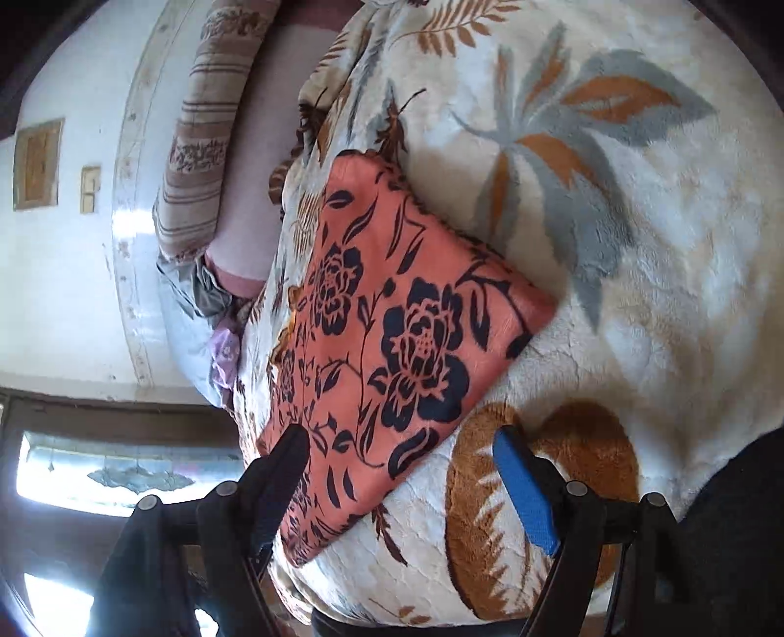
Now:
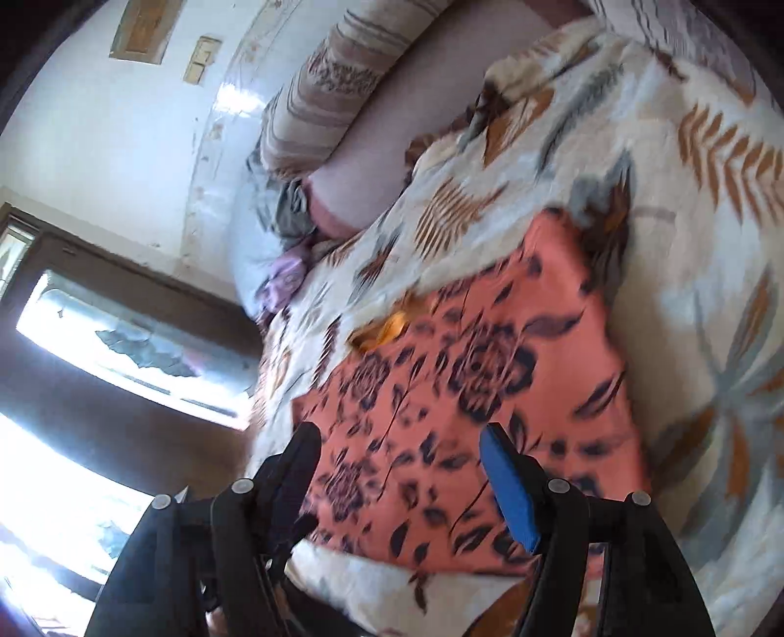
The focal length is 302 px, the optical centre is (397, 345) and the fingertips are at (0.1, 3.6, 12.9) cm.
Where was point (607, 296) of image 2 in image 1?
[404, 172]
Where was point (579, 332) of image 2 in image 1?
[378, 206]
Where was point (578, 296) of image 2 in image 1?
[374, 188]
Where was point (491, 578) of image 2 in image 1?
[422, 472]
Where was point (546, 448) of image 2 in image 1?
[381, 297]
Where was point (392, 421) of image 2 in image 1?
[304, 390]
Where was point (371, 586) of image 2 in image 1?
[361, 569]
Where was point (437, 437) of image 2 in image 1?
[319, 367]
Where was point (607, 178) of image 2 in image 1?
[383, 106]
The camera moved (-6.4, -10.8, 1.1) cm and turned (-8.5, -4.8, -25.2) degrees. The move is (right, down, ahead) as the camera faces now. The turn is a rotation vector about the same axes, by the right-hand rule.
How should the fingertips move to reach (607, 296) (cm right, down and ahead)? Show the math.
Match in image 1: (404, 172)
Lens distortion: too large to triangulate
Estimated depth ≈ 16.9 cm
Right of the camera ≈ 14.5 cm
Down from the camera ≈ -3.4 cm
From the fingertips = (right, down, depth) - fingertips = (14.5, -3.4, 16.9) - (0.1, 3.6, 12.9) = (14.4, -7.0, 4.0) cm
If I closed now, would that point be between the fingertips? no
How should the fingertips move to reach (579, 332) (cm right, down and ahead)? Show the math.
Match in image 1: (378, 206)
Lens distortion: too large to triangulate
Estimated depth ≈ 15.5 cm
Right of the camera ≈ 10.8 cm
Down from the camera ≈ -0.7 cm
From the fingertips = (right, down, depth) - fingertips = (10.8, -0.7, 15.5) - (0.1, 3.6, 12.9) = (10.7, -4.3, 2.6) cm
If I closed now, would that point be between the fingertips? no
